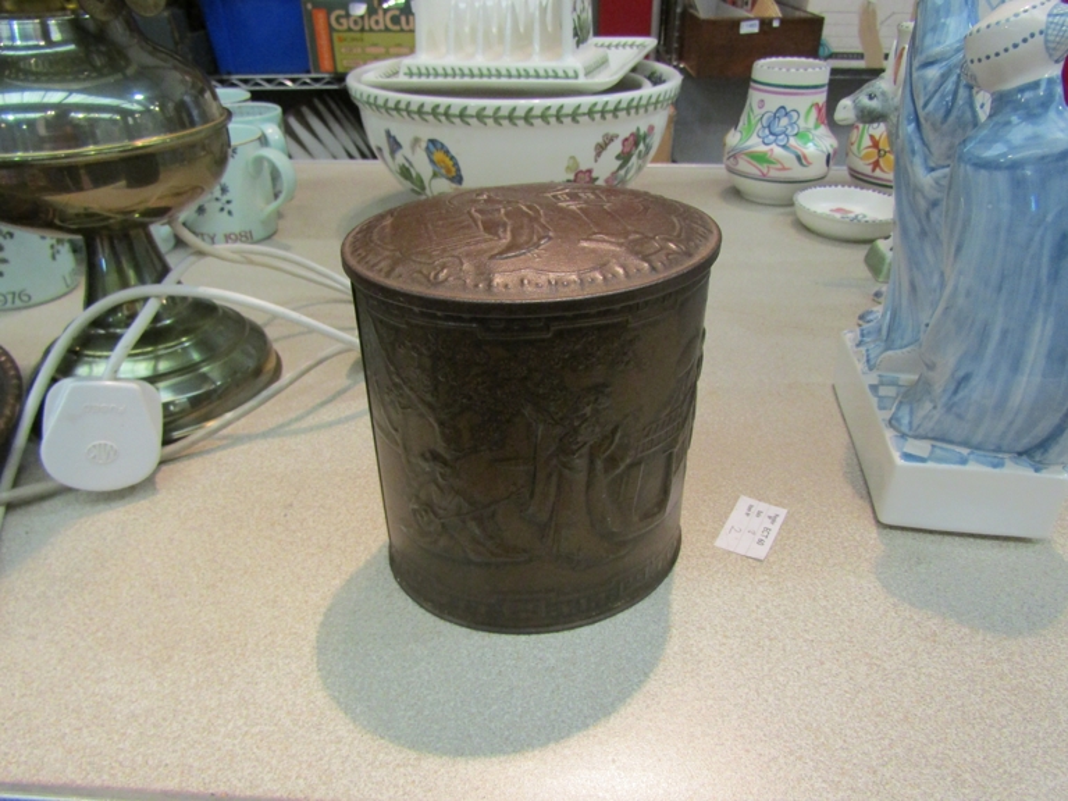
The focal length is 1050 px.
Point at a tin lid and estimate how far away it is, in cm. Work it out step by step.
Position in the image: (531, 245)
Edges: (342, 253), (721, 237)
Size in the image = √((721 - 342)² + (253 - 237)²) = 379 px
Physical size ≈ 13.8 cm
Distance = focal length × physical size / size in the image = 1050 × 13.8 / 379 = 38.2 cm
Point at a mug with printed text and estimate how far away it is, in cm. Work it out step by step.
Position in the image: (245, 192)
Edges: (217, 244), (270, 146)
Size in the image = √((270 - 217)² + (244 - 146)²) = 111 px
Physical size ≈ 7.4 cm
Distance = focal length × physical size / size in the image = 1050 × 7.4 / 111 = 70.0 cm
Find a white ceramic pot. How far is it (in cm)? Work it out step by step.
Position in the image: (516, 134)
Edges: (371, 139), (666, 123)
Size in the image = √((666 - 371)² + (139 - 123)²) = 295 px
Physical size ≈ 18.4 cm
Distance = focal length × physical size / size in the image = 1050 × 18.4 / 295 = 65.5 cm
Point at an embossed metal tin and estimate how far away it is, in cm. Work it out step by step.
Position in the image: (530, 392)
Edges: (526, 630), (538, 184)
Size in the image = √((538 - 526)² + (630 - 184)²) = 446 px
Physical size ≈ 16.6 cm
Distance = focal length × physical size / size in the image = 1050 × 16.6 / 446 = 39.1 cm
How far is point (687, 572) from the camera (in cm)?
45.4
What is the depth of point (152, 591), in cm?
44.8
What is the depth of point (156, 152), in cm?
47.6
